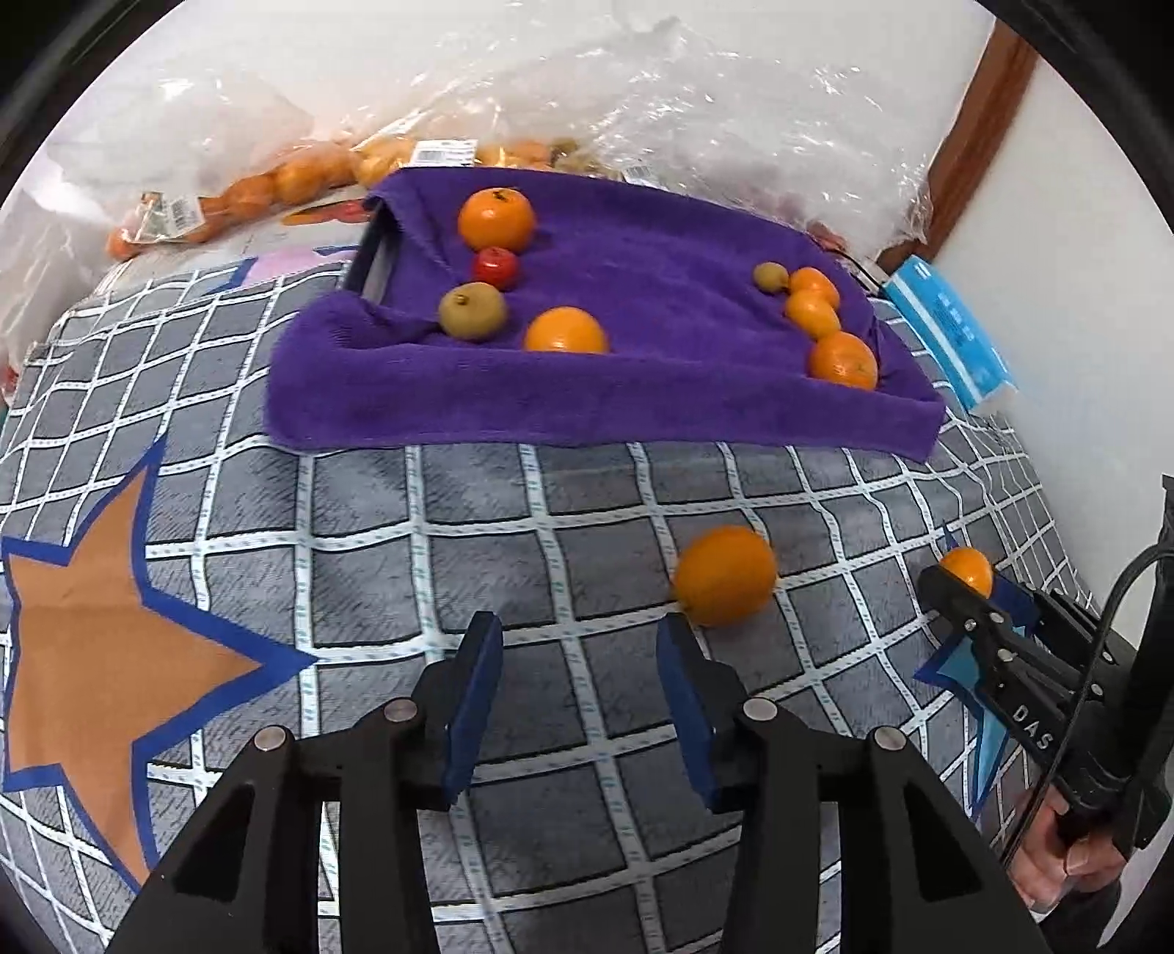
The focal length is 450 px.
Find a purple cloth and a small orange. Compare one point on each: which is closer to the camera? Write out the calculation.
Purple cloth: at (695, 260), depth ≈ 27.3 cm
Small orange: at (560, 329), depth ≈ 15.9 cm
Compare the depths: 15.9 < 27.3
Closer: small orange
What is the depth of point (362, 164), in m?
0.25
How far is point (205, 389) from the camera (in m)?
0.14
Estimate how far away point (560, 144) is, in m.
0.29
